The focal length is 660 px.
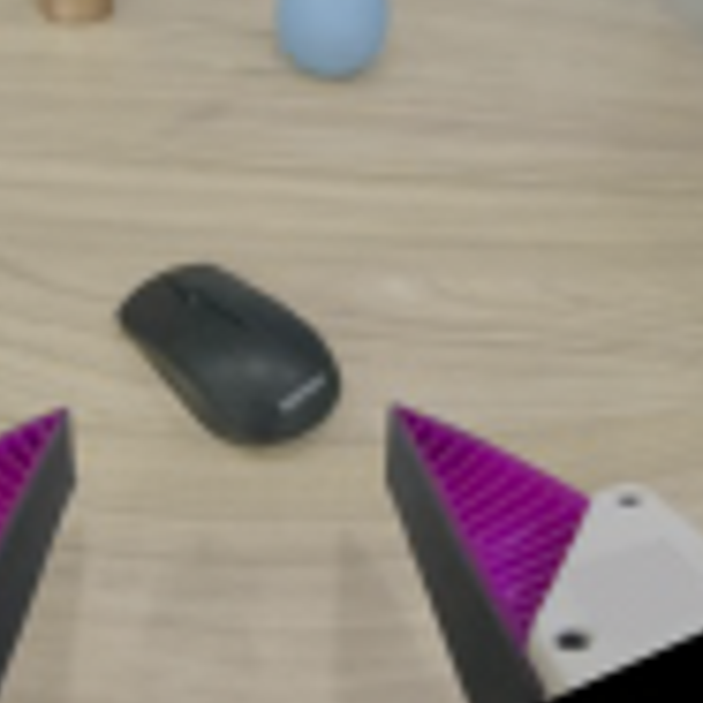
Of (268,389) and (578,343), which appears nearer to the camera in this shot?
(268,389)

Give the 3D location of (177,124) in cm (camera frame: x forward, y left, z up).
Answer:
(40.4, 11.3, 14.7)

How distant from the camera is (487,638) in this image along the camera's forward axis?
3.79 inches

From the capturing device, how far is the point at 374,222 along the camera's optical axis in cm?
38.2

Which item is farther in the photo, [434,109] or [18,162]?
[434,109]

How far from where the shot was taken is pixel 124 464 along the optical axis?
26.1cm

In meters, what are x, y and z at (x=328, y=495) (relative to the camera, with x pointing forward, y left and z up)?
(0.274, 0.008, -0.061)

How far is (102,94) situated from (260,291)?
20.5cm

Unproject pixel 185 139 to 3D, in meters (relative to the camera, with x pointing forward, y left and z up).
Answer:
(0.397, 0.105, 0.133)

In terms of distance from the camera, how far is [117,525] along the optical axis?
0.802 feet

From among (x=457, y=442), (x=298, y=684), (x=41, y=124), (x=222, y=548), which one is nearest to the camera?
(x=457, y=442)

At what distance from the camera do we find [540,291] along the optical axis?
37.3cm

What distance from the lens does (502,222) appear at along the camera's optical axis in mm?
404

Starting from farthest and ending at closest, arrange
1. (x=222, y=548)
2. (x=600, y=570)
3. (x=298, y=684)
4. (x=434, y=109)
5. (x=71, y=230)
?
(x=434, y=109) → (x=71, y=230) → (x=222, y=548) → (x=298, y=684) → (x=600, y=570)

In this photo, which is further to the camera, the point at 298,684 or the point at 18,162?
the point at 18,162

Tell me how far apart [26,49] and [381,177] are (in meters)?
0.30

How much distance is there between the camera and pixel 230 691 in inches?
8.49

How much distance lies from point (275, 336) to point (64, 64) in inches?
12.14

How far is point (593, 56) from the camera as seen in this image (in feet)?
1.95

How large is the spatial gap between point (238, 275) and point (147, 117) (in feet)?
0.50

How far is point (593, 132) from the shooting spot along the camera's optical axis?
0.50 meters

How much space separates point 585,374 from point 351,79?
29.1 cm

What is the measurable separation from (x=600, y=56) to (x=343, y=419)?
512mm
